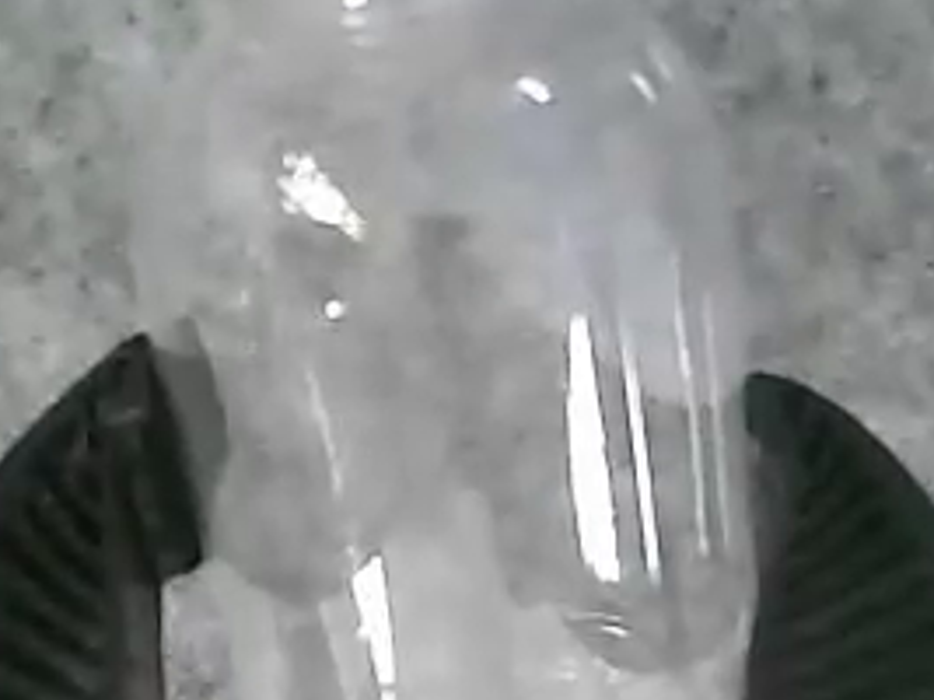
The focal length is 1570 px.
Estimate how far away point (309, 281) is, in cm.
12.7
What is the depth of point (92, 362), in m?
0.137
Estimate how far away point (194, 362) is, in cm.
12.9
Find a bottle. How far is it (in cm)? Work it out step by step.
Position in the image: (442, 281)
Edge pixels: (165, 376), (741, 345)
Size in the image = √((741 - 165)² + (376 - 345)²) = 577 px
Actual size ≈ 4.7 cm
Distance = focal length × actual size / size in the image = 1570 × 4.7 / 577 = 12.8 cm
